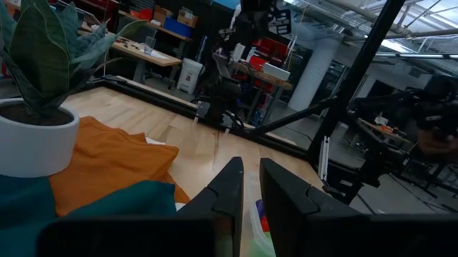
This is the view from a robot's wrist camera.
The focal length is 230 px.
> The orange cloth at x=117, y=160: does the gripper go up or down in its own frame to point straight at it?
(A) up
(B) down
B
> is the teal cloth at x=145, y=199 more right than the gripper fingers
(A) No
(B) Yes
A
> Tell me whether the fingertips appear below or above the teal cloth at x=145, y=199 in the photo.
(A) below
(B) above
B
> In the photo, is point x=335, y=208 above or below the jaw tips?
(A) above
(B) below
B
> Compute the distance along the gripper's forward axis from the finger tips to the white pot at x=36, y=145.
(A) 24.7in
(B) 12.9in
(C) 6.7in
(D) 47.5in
C
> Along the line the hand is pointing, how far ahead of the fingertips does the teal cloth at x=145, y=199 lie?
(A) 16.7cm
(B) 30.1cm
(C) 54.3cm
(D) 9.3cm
A
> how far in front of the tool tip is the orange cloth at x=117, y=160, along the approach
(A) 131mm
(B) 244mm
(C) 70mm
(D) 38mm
B
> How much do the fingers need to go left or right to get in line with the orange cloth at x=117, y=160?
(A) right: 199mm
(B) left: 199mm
B
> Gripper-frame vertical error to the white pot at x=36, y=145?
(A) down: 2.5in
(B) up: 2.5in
A
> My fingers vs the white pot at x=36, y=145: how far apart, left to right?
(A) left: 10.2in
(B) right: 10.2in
A
